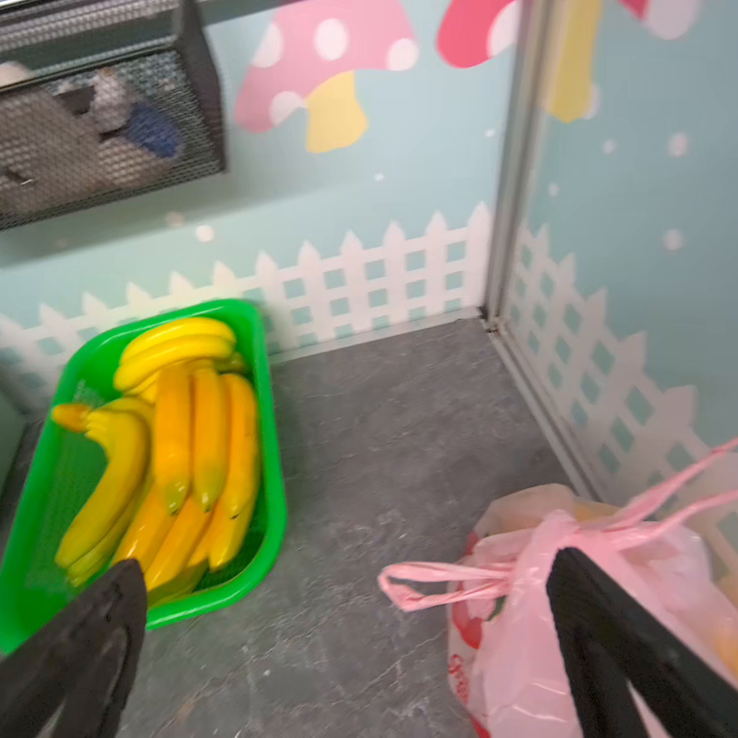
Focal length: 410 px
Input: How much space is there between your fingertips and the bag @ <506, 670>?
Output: About 223 mm
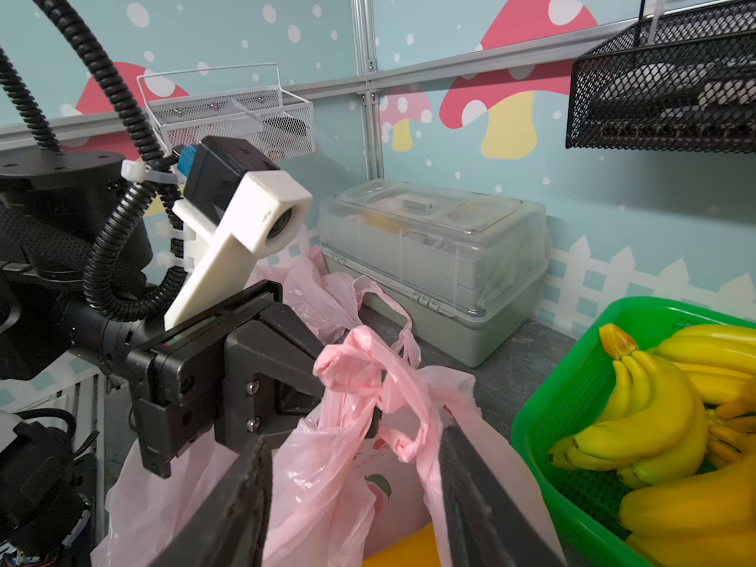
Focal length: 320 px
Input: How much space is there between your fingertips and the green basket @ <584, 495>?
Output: About 407 mm
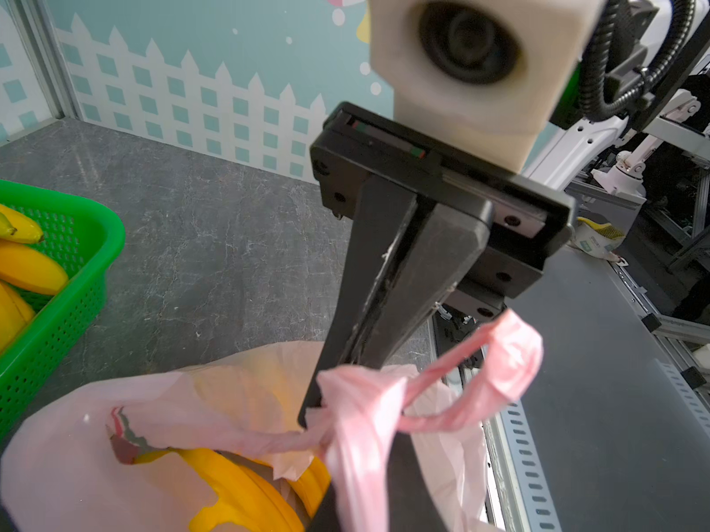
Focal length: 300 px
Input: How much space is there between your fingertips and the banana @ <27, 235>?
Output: About 394 mm
